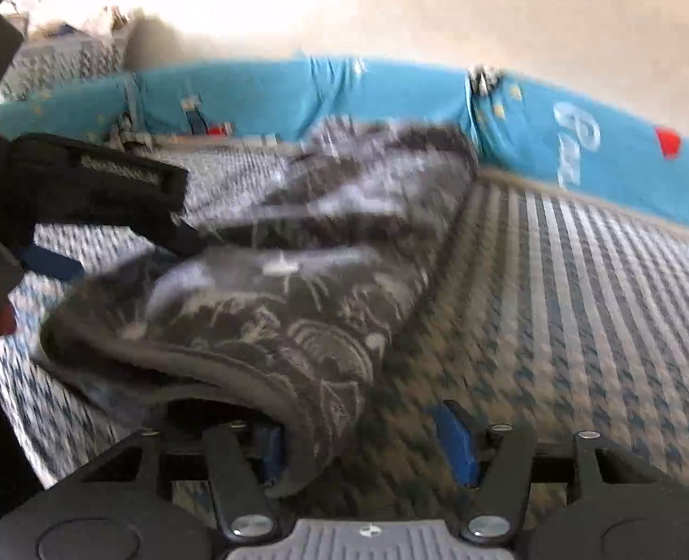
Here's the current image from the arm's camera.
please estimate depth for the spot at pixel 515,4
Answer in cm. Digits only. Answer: 54.3
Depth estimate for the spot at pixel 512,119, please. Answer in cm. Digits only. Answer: 54.4
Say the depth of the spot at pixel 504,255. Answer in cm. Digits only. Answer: 35.7
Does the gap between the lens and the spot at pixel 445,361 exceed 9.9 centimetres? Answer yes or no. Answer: yes
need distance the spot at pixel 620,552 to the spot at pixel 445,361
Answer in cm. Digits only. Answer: 18.1
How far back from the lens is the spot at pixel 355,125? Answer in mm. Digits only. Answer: 469
